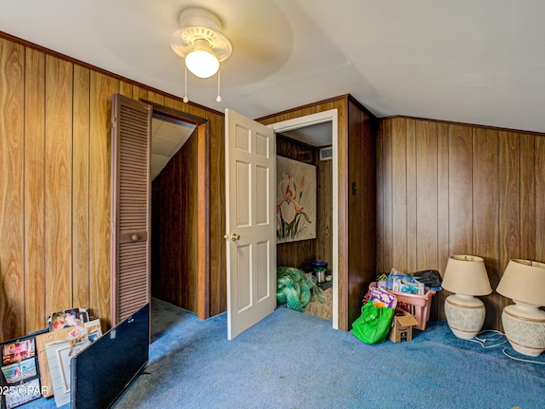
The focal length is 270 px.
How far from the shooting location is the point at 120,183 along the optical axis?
207cm

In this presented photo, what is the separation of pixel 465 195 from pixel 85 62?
3319 millimetres

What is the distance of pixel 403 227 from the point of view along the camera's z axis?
9.18 ft

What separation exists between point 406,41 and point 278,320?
246 centimetres

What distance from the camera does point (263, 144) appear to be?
9.09 feet

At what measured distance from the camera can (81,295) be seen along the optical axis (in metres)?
1.96

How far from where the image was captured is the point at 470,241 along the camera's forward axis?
2490mm

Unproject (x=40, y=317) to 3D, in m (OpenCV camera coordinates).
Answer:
(-1.47, 0.71, 1.78)

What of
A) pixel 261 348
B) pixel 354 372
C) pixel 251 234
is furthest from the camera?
pixel 251 234

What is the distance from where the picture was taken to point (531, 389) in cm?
161

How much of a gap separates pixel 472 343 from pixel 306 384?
1.48 m

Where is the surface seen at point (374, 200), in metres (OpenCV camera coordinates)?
(1.13, -0.04, 2.93)

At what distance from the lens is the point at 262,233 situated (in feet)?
8.92

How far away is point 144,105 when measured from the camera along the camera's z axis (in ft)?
7.21

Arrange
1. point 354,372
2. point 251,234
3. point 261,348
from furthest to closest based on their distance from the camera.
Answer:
point 251,234 → point 261,348 → point 354,372

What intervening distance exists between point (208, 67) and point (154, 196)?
2.43 m

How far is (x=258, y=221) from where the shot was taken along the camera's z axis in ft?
8.78

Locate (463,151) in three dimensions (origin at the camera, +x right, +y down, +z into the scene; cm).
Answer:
(183, -51, 252)

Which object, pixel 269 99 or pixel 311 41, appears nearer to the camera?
pixel 311 41

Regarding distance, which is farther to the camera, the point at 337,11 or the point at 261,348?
the point at 261,348

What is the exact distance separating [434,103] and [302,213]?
2.20 metres

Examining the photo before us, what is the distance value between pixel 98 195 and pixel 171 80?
3.44ft

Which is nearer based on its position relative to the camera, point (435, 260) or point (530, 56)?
point (530, 56)
